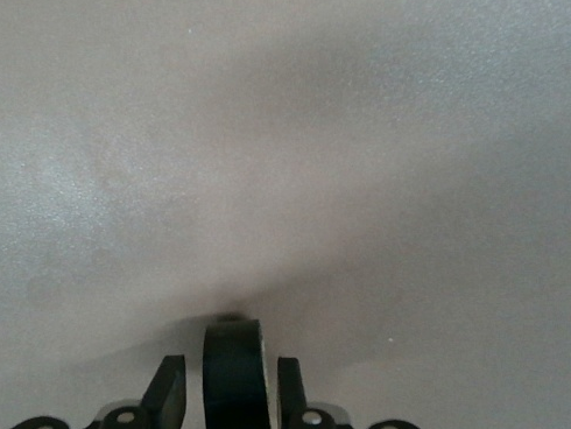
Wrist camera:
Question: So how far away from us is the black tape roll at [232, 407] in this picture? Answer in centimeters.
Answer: 12.5 cm

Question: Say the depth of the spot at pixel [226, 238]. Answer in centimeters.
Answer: 16.6 cm

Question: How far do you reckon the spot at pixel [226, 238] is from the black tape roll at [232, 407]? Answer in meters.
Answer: 0.062 m

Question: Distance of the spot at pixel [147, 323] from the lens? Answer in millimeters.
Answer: 169 mm

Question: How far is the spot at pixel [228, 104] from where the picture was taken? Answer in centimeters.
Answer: 15.9 cm

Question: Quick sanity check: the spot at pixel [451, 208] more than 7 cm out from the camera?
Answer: yes

